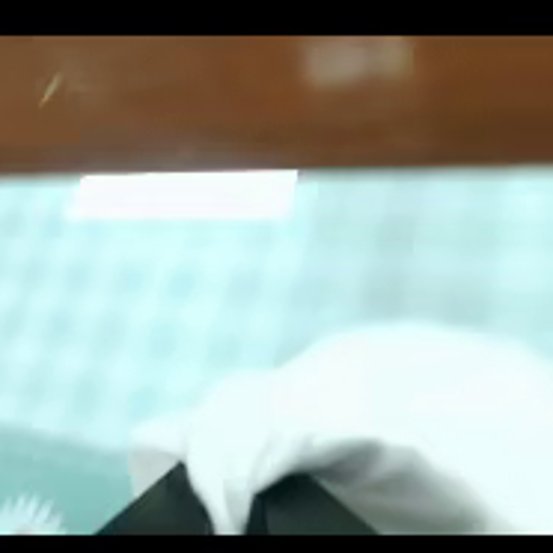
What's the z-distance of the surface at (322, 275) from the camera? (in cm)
Maybe 71.8 centimetres.
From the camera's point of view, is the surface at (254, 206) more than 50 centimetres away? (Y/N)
Y
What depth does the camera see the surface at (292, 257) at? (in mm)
About 742 millimetres from the camera.
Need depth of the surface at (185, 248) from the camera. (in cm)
80.1 centimetres from the camera.
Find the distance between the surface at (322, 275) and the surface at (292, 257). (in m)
Roughly 0.043 metres in a straight line.
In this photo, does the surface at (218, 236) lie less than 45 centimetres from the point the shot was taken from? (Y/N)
N
